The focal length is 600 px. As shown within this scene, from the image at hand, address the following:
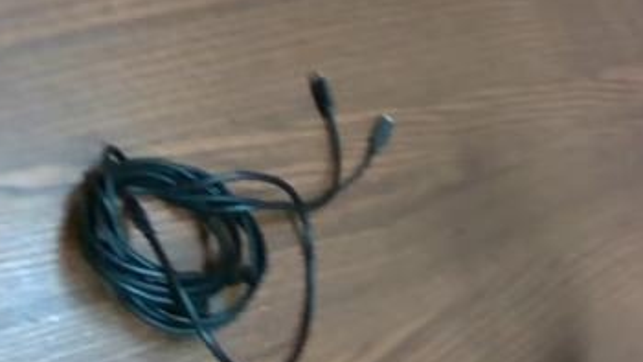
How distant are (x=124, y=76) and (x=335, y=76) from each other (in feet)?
0.574

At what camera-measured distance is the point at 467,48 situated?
1.974 feet

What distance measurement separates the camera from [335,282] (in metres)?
0.409

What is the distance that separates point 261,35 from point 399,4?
0.547 feet

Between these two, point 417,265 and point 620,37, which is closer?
point 417,265

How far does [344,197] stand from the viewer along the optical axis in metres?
0.443

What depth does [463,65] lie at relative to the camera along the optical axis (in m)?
0.588

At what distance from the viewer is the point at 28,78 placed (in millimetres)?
332

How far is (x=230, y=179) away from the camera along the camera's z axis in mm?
379

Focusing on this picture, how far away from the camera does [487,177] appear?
54.9 centimetres

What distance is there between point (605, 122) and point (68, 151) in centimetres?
58.8

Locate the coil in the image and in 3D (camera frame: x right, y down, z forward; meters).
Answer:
(180, 241), at (-0.085, 0.037, 0.352)

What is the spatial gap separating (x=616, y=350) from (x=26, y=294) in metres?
0.511

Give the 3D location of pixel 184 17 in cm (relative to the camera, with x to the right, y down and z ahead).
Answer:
(-9.6, -11.3, 41.7)

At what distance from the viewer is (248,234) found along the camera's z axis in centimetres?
35.7

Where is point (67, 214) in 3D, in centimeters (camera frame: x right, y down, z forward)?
(-14.2, 1.8, 31.7)

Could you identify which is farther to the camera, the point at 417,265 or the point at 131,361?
the point at 417,265

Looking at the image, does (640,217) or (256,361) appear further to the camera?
(640,217)
